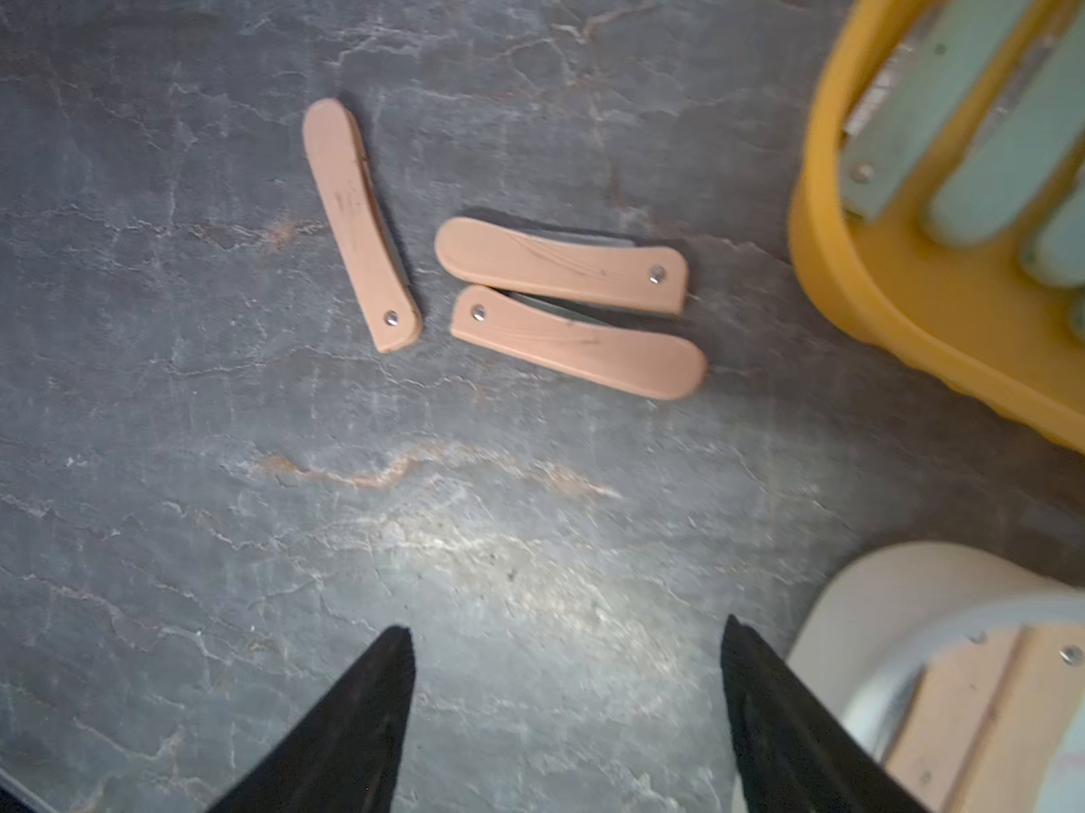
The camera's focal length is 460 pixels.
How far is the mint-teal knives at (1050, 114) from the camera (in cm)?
13.0
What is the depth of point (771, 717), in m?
0.074
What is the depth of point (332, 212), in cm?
18.8
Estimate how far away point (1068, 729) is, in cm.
15.6
